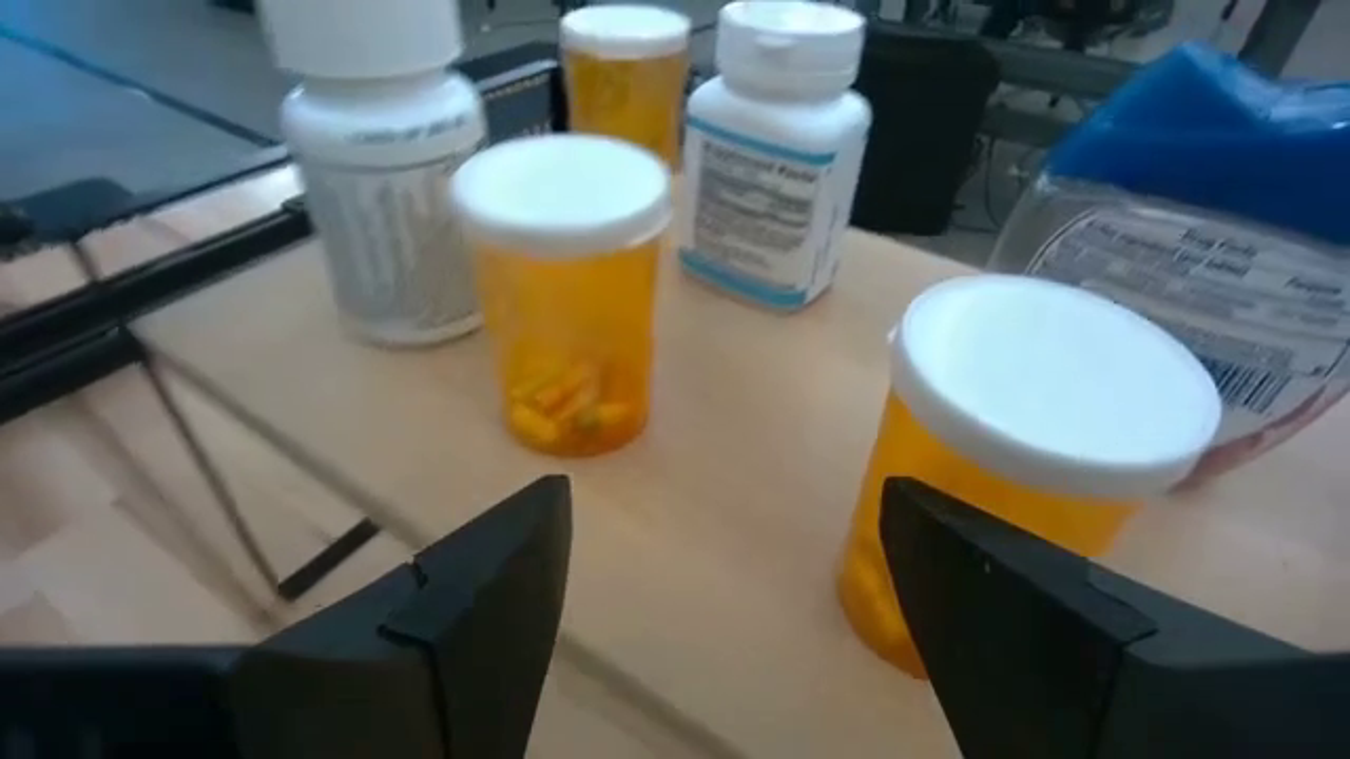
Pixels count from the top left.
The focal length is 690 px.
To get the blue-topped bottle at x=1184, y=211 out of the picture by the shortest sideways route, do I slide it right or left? Right
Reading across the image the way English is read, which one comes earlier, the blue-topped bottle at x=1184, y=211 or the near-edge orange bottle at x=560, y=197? The near-edge orange bottle
